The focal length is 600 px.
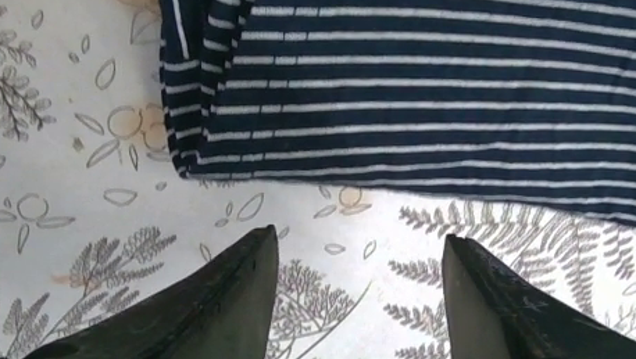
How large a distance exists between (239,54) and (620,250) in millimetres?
163

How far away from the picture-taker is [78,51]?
167 millimetres

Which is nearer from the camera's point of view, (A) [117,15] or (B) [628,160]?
(A) [117,15]

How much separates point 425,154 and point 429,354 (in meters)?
0.08

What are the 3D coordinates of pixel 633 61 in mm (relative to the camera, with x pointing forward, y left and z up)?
(195, -108, 40)

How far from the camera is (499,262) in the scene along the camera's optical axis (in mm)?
116

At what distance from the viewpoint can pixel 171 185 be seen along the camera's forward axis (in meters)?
0.18

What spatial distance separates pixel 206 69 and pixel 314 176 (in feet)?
0.15

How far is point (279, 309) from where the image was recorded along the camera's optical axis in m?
0.21

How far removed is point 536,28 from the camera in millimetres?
185

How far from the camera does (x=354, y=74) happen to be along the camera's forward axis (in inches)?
7.05

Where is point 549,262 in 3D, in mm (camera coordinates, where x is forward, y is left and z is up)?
(221, -88, -32)

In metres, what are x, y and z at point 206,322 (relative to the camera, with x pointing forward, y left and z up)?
(0.089, 0.016, -0.021)

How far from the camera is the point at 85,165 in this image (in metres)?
0.18

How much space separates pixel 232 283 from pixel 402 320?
0.12 meters

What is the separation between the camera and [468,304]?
11.1 cm

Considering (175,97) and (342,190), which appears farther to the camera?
(342,190)

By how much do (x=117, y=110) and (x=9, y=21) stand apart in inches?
1.36

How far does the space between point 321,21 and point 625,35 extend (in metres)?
0.10

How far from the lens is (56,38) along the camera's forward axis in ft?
0.54

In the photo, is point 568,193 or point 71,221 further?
point 568,193
